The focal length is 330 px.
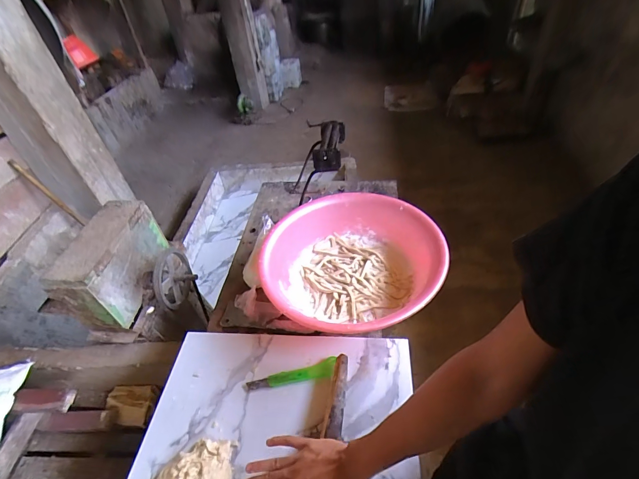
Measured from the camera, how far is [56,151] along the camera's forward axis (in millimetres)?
1567

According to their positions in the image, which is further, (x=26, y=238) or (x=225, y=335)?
(x=26, y=238)

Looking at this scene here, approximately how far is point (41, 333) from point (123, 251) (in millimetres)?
921

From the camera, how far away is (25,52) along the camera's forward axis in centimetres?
135.8

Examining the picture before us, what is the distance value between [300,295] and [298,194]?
0.441 meters

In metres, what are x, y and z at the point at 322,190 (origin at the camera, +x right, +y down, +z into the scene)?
(0.009, -0.172, 1.176)

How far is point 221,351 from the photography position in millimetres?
742

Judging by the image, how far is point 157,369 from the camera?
40.31 inches

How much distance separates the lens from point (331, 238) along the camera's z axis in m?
0.959

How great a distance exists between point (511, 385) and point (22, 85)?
1919mm

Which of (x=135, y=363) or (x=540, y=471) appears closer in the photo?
(x=540, y=471)

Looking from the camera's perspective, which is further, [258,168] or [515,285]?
[258,168]

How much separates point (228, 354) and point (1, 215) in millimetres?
1462

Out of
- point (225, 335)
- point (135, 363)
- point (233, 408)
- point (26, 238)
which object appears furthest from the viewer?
point (26, 238)

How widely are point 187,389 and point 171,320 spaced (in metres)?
0.502

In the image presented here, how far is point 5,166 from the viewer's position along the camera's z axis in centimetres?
151.1

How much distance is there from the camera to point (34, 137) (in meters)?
1.512

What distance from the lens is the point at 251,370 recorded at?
701mm

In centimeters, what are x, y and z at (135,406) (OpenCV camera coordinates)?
(-56.2, 50.9, 101.6)

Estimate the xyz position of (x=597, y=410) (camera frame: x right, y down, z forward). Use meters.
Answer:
(0.204, 0.125, 0.244)

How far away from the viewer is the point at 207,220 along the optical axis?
2374mm

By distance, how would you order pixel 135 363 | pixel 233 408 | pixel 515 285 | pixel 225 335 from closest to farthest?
pixel 233 408 → pixel 225 335 → pixel 135 363 → pixel 515 285

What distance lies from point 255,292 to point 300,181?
509 mm
